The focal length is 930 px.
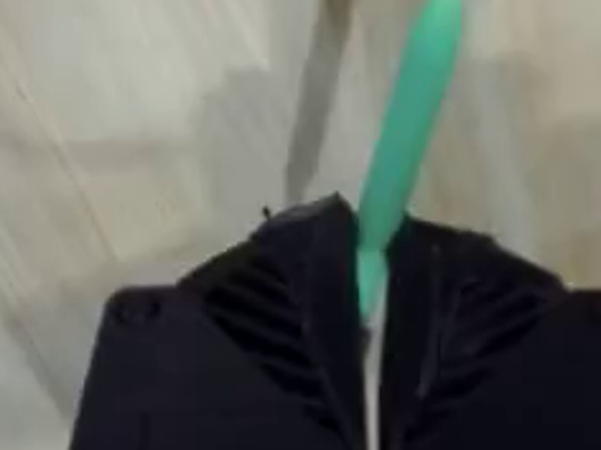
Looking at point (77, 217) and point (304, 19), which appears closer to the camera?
point (304, 19)

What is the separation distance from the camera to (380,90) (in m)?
0.289

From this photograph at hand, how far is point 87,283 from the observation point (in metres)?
0.322

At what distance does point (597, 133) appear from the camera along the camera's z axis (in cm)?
30.5

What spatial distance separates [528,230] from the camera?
1.065ft

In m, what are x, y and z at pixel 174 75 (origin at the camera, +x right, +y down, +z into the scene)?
(-0.037, -0.045, 0.281)

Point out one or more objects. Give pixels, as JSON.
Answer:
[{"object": "green pen", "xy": [413, 90]}]

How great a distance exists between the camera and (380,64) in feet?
0.930

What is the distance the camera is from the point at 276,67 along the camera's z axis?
0.282 metres

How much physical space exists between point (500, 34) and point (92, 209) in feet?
0.462

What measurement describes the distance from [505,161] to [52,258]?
0.504ft

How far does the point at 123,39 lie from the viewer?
0.273m

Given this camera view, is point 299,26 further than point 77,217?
No

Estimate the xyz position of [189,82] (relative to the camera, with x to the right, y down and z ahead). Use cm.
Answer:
(-3.3, -4.3, 28.2)

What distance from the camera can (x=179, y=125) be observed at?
0.953ft
